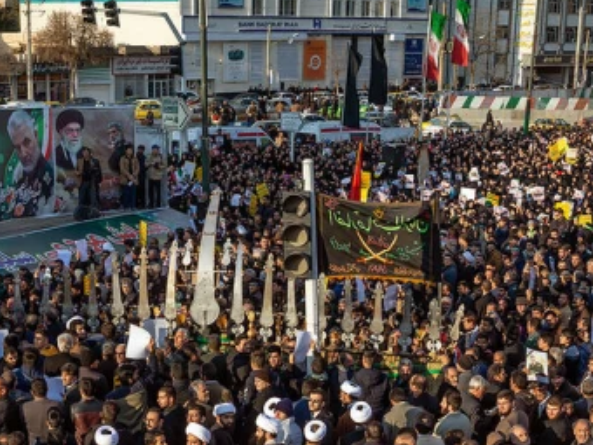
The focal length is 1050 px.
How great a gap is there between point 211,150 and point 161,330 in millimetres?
17812

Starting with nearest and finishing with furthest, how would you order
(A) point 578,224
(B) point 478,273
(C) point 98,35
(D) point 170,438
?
(D) point 170,438, (B) point 478,273, (A) point 578,224, (C) point 98,35

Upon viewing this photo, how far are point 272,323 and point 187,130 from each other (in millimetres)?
16250

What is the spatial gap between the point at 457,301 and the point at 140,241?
6.13 metres

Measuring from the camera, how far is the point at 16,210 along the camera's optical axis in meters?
21.0

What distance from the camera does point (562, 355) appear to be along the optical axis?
1133 centimetres

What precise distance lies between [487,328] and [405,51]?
71.9 metres

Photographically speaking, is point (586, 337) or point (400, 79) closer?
point (586, 337)

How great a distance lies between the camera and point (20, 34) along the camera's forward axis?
67102 millimetres

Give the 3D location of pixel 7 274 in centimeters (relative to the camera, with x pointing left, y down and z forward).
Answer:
(484, 86, 1732)

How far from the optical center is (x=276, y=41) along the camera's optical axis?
73.6m

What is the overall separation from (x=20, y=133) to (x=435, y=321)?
34.6ft

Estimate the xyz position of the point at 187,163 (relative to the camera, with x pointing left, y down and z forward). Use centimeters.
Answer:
(286, -153, 2766)

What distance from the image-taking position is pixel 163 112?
34.7 meters

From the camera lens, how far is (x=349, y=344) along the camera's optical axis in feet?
43.2

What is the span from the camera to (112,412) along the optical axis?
8.69 m

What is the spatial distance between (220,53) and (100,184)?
162 ft

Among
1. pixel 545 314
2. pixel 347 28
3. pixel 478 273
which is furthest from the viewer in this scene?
pixel 347 28

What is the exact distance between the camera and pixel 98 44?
2589 inches

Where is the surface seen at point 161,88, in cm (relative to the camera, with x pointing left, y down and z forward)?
(844, -826, 6606)

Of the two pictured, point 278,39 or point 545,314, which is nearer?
point 545,314

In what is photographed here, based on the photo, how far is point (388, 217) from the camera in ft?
39.5

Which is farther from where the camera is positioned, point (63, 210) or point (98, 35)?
point (98, 35)
